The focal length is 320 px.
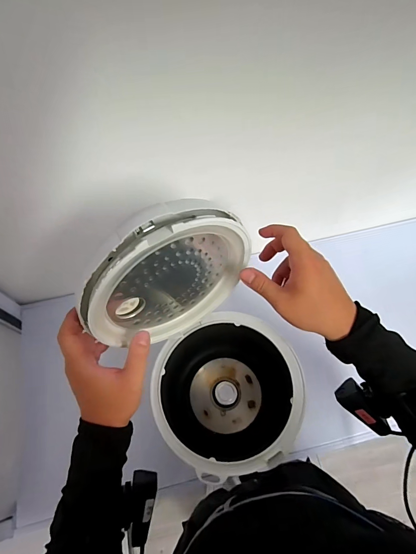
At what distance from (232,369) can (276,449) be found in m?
0.16

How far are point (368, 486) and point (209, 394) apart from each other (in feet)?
4.08

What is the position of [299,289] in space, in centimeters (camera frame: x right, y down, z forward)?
(9.9, 1.4, 34.7)

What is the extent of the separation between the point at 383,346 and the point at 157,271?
10.09 inches

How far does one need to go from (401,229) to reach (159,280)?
2.515 feet

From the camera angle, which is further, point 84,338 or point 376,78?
point 376,78

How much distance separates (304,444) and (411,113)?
0.76 m

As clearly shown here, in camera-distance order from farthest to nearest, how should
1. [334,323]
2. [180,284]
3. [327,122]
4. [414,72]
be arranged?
[327,122] → [414,72] → [180,284] → [334,323]

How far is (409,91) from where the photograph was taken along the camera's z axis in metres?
0.72

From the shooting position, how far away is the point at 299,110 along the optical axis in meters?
0.84

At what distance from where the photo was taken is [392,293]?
876 millimetres

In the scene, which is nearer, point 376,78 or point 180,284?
point 180,284

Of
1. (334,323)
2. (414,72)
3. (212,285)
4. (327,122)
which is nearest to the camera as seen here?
(334,323)

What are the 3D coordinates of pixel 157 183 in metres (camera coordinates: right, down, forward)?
(-0.131, -0.242, 0.826)

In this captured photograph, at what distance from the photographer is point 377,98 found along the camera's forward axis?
2.453 feet

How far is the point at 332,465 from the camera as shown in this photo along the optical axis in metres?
1.37

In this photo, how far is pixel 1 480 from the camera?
0.59 meters

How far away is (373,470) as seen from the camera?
132.6cm

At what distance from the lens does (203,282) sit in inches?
16.08

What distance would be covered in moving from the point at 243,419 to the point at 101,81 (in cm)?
68.3

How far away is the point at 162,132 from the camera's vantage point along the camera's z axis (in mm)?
802

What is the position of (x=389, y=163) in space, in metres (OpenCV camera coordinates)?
(0.458, -0.287, 0.802)
